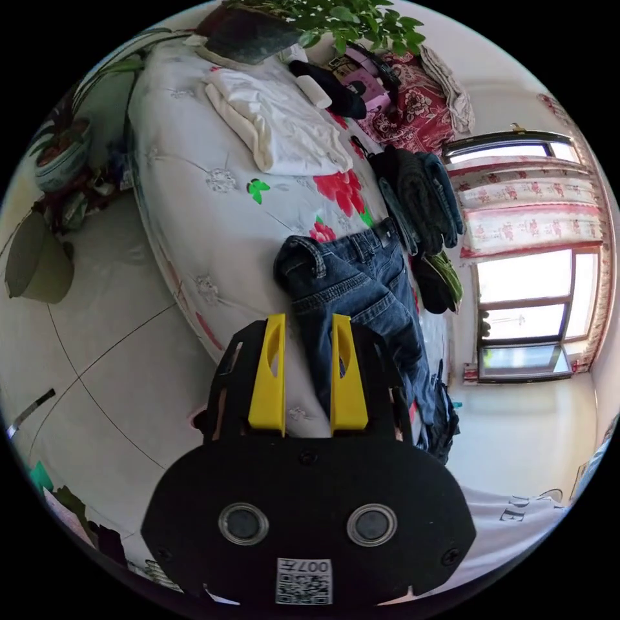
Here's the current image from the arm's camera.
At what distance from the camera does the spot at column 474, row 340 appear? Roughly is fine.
183 cm.
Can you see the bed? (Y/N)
Y.
